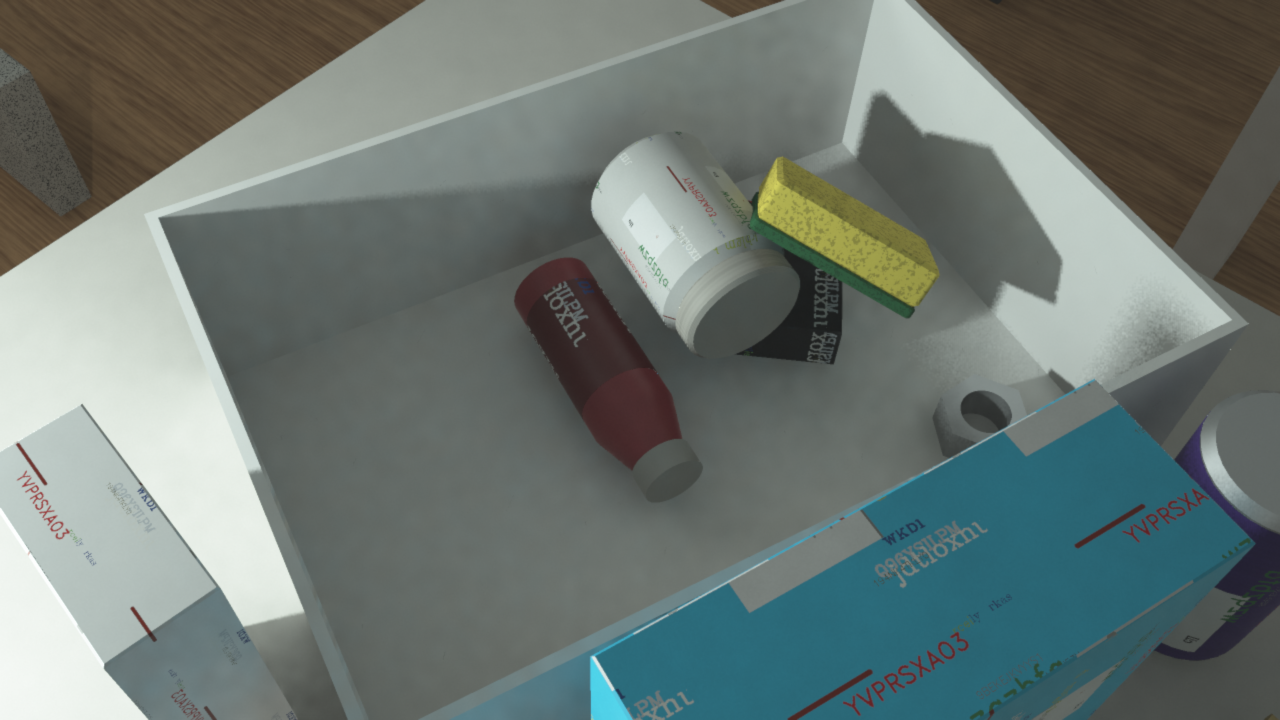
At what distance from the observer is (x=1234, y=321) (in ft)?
1.612

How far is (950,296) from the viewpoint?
25.45 inches

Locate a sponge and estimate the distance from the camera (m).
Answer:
[843,237], 0.542 m

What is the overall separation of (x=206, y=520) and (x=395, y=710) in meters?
0.133

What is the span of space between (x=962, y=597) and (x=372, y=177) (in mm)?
353

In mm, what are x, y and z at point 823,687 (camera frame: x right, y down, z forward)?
(43, 77, 285)

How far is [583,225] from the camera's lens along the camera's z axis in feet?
2.139

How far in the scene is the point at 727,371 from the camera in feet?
2.012

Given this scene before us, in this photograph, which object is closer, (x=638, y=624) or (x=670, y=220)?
(x=638, y=624)

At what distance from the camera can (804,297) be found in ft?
1.994

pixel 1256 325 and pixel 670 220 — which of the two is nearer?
pixel 670 220

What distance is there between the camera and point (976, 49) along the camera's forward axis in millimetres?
2154

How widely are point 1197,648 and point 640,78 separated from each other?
36.1 cm

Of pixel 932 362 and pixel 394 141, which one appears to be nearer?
pixel 394 141

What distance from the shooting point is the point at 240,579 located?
542mm

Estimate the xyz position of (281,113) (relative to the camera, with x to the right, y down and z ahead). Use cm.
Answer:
(-21.4, -14.7, 71.8)

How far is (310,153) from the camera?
0.700 meters

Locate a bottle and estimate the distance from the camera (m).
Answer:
[607,376], 0.559 m

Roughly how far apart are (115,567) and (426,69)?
0.463 meters
